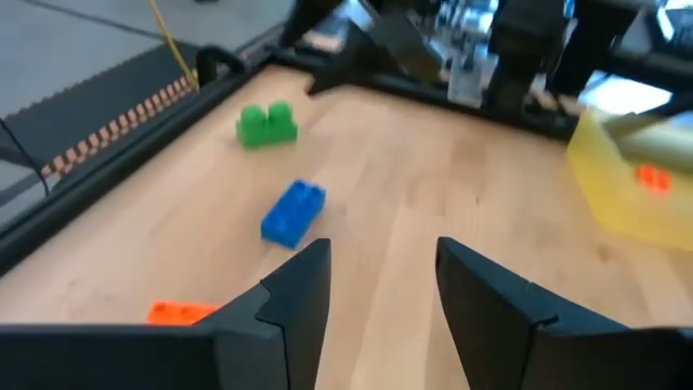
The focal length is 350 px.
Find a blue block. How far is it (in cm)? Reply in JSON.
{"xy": [287, 221], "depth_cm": 29.4}
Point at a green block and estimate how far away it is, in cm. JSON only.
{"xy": [263, 130], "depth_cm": 38.7}
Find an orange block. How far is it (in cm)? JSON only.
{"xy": [169, 312], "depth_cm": 22.1}
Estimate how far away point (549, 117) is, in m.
0.51
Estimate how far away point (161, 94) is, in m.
1.98
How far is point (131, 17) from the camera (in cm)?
273.9
